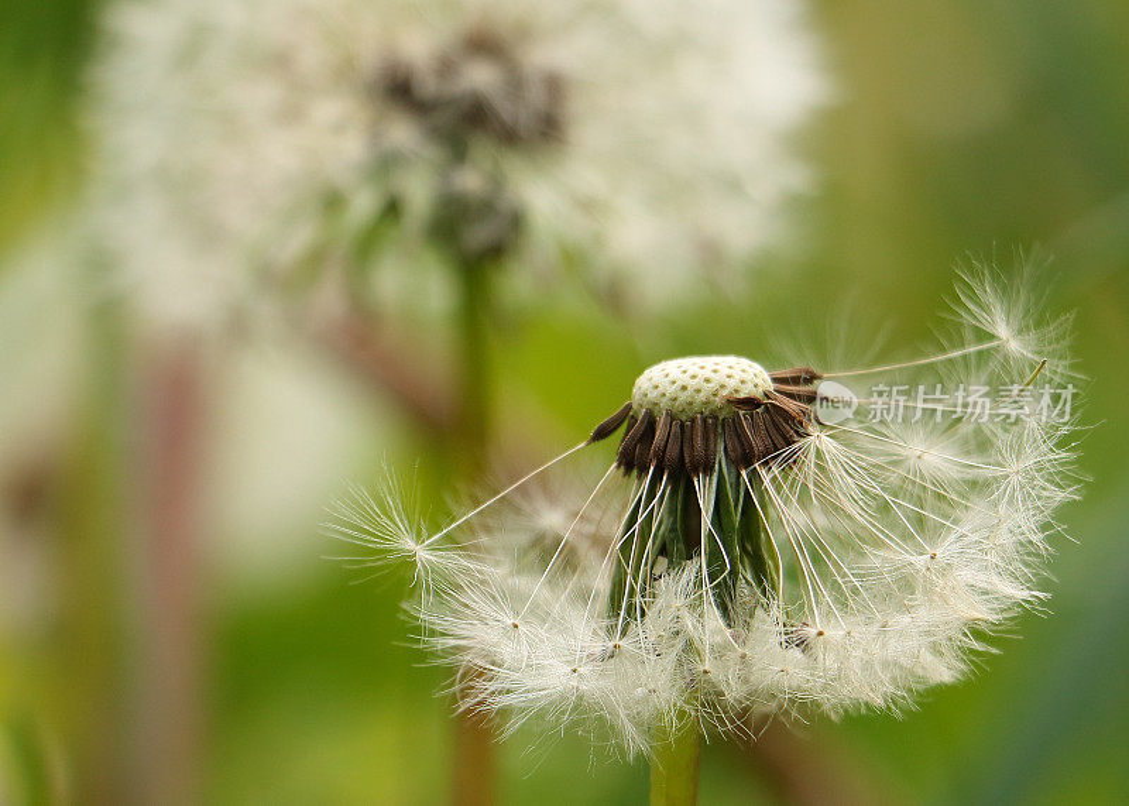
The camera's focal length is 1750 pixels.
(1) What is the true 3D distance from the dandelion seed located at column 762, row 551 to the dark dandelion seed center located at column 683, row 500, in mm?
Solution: 6 mm
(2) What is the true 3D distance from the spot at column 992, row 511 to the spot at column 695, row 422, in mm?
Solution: 20 mm
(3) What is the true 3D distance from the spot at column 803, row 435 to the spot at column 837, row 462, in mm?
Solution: 4 mm
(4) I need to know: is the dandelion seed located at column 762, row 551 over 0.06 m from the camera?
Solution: yep
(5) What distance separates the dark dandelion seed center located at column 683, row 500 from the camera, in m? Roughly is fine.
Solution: 0.11 m
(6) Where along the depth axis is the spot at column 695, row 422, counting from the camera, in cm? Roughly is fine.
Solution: 11 cm
